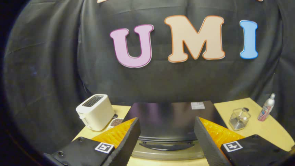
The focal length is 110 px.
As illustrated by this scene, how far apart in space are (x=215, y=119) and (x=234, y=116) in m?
0.269

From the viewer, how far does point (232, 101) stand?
620 millimetres

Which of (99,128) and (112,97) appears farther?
(112,97)

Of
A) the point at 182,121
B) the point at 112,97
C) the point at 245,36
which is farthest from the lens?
the point at 112,97

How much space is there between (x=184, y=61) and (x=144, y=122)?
0.464m

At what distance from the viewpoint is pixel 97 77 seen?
0.838 m

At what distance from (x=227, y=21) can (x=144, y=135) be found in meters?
0.774

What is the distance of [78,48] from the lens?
2.579ft

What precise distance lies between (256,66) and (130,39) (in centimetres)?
89.1

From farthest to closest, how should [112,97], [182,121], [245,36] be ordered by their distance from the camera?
[112,97], [245,36], [182,121]

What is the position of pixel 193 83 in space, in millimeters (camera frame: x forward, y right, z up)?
(665, 288, -10)

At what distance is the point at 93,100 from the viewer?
0.623 m

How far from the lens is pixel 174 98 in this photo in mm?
743

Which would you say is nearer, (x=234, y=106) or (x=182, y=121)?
(x=182, y=121)

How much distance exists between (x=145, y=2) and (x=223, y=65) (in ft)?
2.234

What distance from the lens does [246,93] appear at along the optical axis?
0.591 metres

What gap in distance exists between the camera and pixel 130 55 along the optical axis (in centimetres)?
70.1

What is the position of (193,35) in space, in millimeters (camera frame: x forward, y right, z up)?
(534, 249, 309)

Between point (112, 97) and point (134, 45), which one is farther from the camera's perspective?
point (112, 97)

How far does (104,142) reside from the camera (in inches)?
3.41

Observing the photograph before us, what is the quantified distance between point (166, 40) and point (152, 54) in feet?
0.406

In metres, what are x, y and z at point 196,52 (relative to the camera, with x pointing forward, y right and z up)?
(0.576, 0.277, 0.201)

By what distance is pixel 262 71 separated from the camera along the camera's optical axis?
486 mm
